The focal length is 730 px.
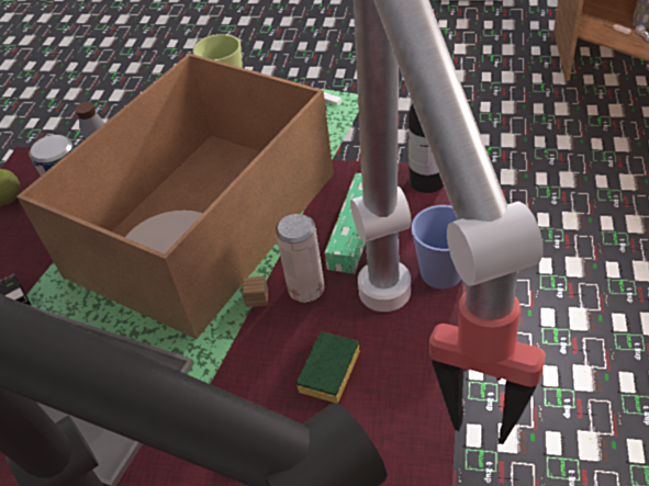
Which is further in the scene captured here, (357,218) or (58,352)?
(357,218)

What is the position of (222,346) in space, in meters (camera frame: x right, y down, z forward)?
(-0.140, 0.142, 1.008)

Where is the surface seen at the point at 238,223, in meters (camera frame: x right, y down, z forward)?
(-0.119, -0.028, 1.017)

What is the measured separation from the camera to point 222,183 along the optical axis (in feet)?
4.051

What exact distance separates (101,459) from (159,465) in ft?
0.244

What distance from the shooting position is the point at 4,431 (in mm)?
558

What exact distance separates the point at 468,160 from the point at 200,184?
2.370 feet

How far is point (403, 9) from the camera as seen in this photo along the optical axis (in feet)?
1.991

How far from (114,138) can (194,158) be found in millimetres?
191

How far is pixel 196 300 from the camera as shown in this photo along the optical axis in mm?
986

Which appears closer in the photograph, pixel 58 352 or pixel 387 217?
pixel 58 352

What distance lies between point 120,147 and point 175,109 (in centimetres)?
13.0

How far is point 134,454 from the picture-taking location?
90.5 centimetres

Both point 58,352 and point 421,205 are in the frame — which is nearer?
point 58,352

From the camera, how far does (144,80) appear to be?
2582 millimetres

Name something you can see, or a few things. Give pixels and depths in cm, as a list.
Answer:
- can [300,257]: 97.0 cm
- sponge [328,366]: 93.8 cm
- cup [435,236]: 104.8 cm
- block [255,291]: 102.8 cm

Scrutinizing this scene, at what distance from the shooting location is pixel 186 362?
0.988 metres

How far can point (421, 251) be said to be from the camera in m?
0.989
